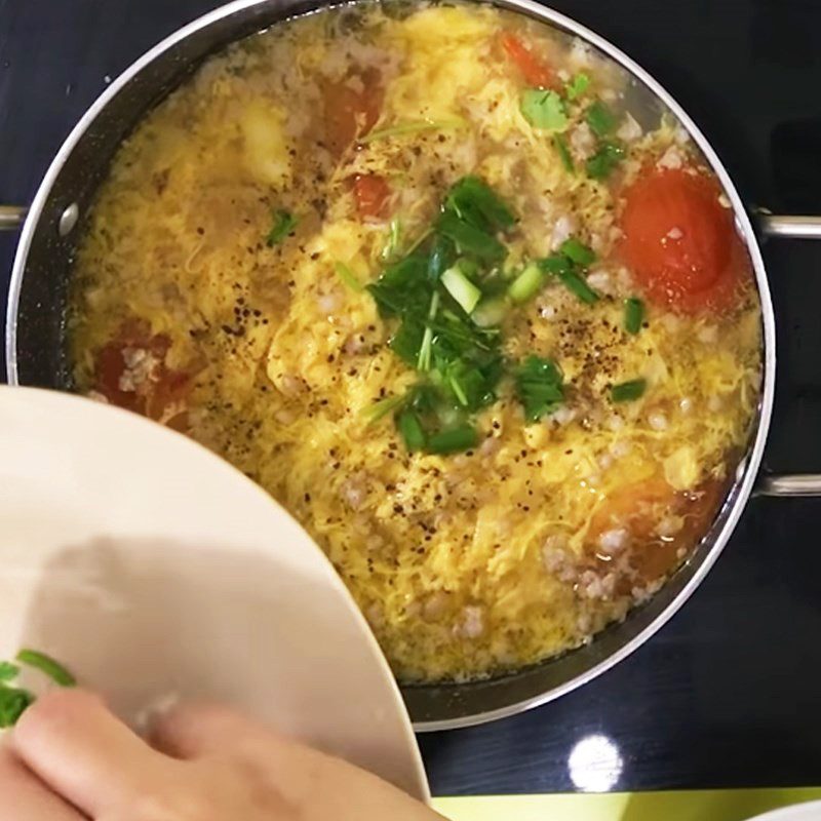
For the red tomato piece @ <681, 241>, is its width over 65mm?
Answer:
no
